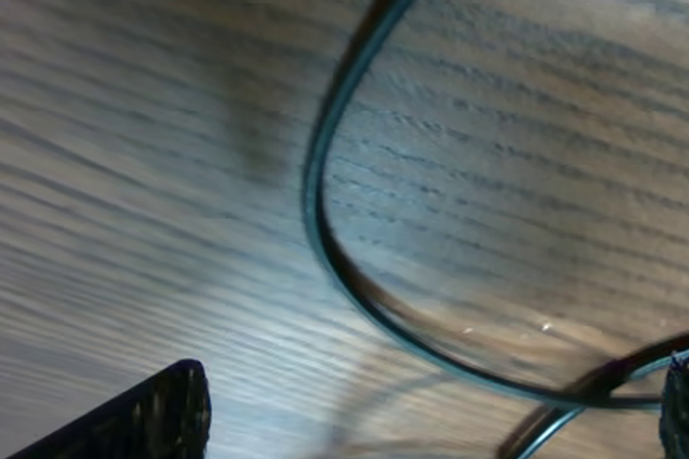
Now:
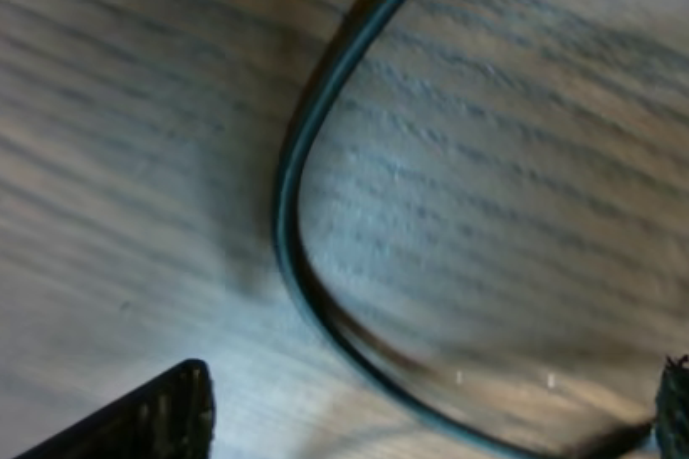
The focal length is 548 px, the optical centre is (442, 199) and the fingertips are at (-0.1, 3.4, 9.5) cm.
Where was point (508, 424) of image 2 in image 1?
[516, 367]
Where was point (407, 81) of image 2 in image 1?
[403, 84]
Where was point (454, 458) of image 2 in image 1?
[474, 402]
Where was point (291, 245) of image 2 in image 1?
[320, 226]
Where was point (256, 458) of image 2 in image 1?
[300, 418]
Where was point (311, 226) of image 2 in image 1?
[334, 208]
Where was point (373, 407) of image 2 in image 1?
[399, 362]
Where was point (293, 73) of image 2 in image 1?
[312, 86]
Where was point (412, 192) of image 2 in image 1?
[415, 172]
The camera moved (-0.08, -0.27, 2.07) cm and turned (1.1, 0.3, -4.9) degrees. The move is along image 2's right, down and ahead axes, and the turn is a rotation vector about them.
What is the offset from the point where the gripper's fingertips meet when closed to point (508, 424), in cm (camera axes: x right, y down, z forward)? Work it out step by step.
In image 1: (516, 367)
Lens distortion: small
Corrected for the turn = (516, 367) rotated by (-1.1, -0.3, 4.9) degrees = (498, 384)
Parallax in y = 384 - 424 = -40 px
Pixels from centre = 384 - 199 = 185 px
Depth = (focal length * move down - pixels from centre * move ahead) / parallax = (548 * (-0.27) - 185 * 2.07) / (-40) = (-147.96 - 382.95) / (-40) = -530.91 / (-40) = 13.3 cm
Right of the camera = (x - centre x) * depth / focal length = (508 - 442) * 13.3 / 548 = 1.6 cm
Down from the camera = (y - centre y) * depth / focal length = (424 - 199) * 13.3 / 548 = 5.5 cm
Offset = (right, down, depth) - fingertips = (1.6, 5.5, 13.3) - (-0.1, 3.4, 9.5) = (1.7, 2.1, 3.8) cm
Would the fingertips close on that exact spot? no
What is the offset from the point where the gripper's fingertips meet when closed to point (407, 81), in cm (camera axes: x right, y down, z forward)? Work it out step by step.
In image 1: (403, 84)
Lens distortion: small, but the parallax is too slight for a reliable depth
Estimated depth ≈ 7.8 cm
Right of the camera = (x - centre x) * depth / focal length = (407 - 442) * 7.8 / 548 = -0.5 cm
Down from the camera = (y - centre y) * depth / focal length = (81 - 199) * 7.8 / 548 = -1.7 cm
Offset = (right, down, depth) - fingertips = (-0.5, -1.7, 7.8) - (-0.1, 3.4, 9.5) = (-0.4, -5.1, -1.7) cm
Would the fingertips close on that exact spot? no
